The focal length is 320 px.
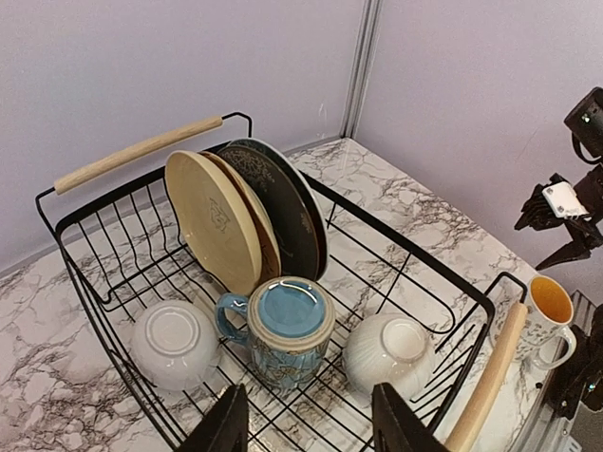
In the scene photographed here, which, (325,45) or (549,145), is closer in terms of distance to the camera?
(549,145)

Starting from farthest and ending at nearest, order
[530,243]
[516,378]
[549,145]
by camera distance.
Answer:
[530,243], [549,145], [516,378]

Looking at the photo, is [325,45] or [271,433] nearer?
[271,433]

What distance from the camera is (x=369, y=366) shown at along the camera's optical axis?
0.322 meters

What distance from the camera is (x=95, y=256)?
0.450 metres

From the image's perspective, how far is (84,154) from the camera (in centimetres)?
45.3

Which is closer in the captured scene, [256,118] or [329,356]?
[329,356]

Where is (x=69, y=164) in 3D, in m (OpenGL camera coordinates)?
(-0.393, 0.106, -0.441)

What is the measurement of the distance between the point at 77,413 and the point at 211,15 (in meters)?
0.632

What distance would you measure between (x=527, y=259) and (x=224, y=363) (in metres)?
0.657

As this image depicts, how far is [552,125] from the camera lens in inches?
18.19

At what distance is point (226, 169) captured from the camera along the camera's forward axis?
12.88 inches

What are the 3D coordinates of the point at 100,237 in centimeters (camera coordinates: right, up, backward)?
(-36.4, -2.0, -50.2)

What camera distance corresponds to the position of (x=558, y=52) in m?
0.393

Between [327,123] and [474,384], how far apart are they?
2.269 ft

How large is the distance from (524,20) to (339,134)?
1.884ft

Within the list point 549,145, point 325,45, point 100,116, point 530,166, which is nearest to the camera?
point 100,116

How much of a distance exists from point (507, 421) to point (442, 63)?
686 millimetres

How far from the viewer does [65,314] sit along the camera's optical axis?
1.260 ft

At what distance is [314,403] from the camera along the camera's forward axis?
344 millimetres

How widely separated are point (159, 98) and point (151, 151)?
0.583ft

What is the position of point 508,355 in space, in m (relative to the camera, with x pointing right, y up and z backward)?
(0.162, -0.101, -0.200)

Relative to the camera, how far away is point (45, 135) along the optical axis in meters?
0.384
